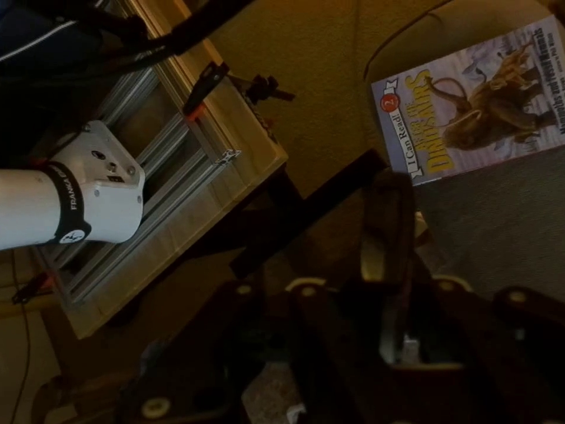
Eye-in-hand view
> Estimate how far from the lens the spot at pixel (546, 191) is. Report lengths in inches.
19.9in
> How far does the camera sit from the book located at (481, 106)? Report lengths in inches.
21.3in
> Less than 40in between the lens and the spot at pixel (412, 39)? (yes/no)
Yes
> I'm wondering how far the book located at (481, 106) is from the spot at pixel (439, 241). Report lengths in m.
0.192m
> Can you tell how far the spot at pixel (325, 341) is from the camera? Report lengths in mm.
95mm
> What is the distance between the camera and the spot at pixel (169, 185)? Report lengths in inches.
28.8in
